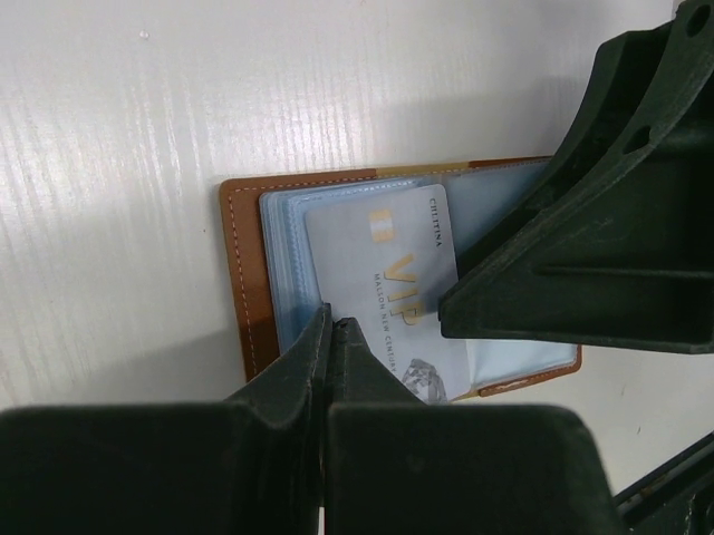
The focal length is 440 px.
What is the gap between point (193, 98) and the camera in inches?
5.36

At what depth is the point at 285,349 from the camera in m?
0.151

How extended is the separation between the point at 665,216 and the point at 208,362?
0.500 ft

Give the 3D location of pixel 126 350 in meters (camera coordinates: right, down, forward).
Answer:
(-0.073, 0.024, 0.136)

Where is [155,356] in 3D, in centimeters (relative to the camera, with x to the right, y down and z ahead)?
(-6.6, 2.7, 14.0)

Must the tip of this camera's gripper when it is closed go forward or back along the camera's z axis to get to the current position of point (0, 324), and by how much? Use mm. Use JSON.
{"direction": "back", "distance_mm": 28}

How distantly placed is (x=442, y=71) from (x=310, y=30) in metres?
0.056

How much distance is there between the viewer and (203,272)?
0.471ft

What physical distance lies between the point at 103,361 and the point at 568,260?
149mm

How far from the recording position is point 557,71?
0.204 meters

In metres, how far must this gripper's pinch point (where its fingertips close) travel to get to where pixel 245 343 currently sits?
0.034

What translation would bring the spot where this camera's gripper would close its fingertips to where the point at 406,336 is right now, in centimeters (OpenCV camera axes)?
(2.4, 0.4, 1.2)

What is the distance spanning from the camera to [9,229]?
0.391ft

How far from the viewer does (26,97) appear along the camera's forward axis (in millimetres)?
118

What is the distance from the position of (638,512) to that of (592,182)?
0.271 m

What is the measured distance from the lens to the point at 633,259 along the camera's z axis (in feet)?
0.444

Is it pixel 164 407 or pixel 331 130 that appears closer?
pixel 164 407

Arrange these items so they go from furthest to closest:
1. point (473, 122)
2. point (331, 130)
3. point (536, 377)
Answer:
point (536, 377)
point (473, 122)
point (331, 130)

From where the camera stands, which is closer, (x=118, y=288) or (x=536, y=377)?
(x=118, y=288)

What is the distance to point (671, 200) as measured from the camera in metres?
0.129

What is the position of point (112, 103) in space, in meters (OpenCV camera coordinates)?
(-0.073, -0.050, 0.127)

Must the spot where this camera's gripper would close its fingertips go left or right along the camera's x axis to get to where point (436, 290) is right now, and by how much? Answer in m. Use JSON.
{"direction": "right", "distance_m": 0.035}

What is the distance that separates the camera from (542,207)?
161mm

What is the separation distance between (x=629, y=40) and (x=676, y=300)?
9.1cm

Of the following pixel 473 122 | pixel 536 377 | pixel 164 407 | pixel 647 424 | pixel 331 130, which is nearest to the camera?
pixel 164 407

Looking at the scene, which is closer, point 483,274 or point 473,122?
point 483,274

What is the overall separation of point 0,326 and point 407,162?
14.3 cm
